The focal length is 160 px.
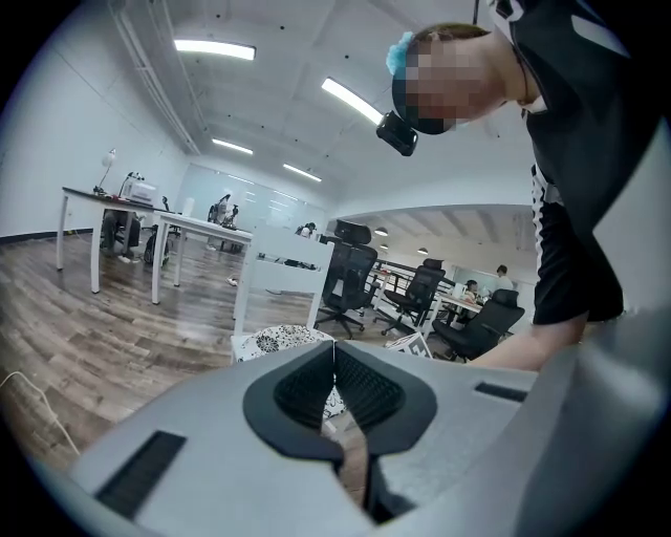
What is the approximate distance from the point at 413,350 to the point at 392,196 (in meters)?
3.955

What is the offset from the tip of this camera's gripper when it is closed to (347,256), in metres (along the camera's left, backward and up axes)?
(-0.112, -1.277, 0.125)

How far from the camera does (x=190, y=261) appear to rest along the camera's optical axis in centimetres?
228.4

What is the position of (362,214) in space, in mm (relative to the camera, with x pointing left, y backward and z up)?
(-837, -4520, 1485)

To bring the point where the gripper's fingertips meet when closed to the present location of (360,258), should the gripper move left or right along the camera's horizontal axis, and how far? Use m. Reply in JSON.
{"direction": "right", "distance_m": 0.217}

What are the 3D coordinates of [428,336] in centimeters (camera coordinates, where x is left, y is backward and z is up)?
(-153.1, -221.6, -116.6)

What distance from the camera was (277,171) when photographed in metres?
4.844

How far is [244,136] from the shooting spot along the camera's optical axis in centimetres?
387.3

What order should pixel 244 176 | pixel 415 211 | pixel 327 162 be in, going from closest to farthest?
pixel 415 211
pixel 244 176
pixel 327 162

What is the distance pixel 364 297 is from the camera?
5.080 feet

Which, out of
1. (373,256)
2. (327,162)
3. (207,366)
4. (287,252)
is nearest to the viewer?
(287,252)

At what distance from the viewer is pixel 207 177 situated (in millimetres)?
3769

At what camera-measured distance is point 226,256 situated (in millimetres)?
3657

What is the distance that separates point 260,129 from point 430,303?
19.788 feet

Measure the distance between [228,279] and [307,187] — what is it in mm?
4645

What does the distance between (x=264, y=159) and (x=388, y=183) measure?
13.491 ft

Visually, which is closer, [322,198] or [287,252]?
[287,252]

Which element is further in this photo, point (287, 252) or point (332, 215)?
point (332, 215)

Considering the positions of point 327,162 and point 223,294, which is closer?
point 223,294

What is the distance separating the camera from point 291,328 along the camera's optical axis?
63.4 cm

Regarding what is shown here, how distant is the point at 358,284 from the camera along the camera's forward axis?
1.476 metres

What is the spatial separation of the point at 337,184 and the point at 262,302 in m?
5.615

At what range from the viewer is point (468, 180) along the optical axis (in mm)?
1950

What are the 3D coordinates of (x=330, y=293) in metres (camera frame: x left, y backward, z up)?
(0.031, -1.524, -0.280)

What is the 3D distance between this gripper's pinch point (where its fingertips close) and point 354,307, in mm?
1450

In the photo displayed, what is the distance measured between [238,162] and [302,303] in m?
5.057

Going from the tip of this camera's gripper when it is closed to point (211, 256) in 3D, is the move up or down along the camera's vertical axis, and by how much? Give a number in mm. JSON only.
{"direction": "up", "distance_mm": 241}
